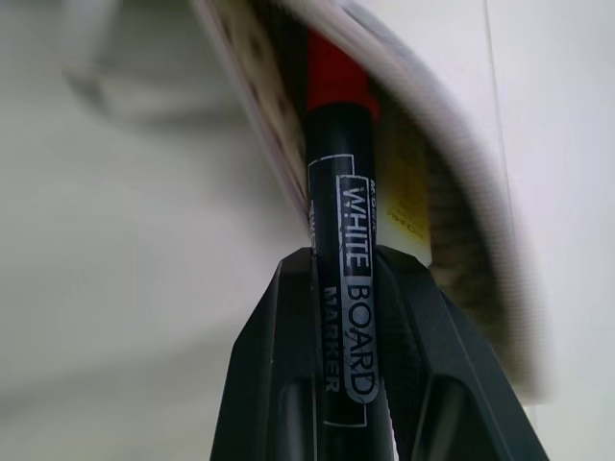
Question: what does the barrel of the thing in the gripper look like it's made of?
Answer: plastic, by the look of it

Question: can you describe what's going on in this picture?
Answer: a dark gripper is holding a pen-like item with a red end, right at the opening of a pouch or container with a pale rim. something yellow and white can be seen inside the opening. the background is pale and mostly blurry.

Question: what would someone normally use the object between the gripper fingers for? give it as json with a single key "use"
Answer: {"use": "writing or drawing on a whiteboard"}

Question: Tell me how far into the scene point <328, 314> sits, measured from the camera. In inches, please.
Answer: 3.4

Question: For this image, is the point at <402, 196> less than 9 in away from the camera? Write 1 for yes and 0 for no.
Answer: 1

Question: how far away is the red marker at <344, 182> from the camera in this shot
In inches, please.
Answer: 3.6

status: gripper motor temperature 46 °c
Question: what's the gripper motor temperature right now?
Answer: the gripper motor is at 46 °c.

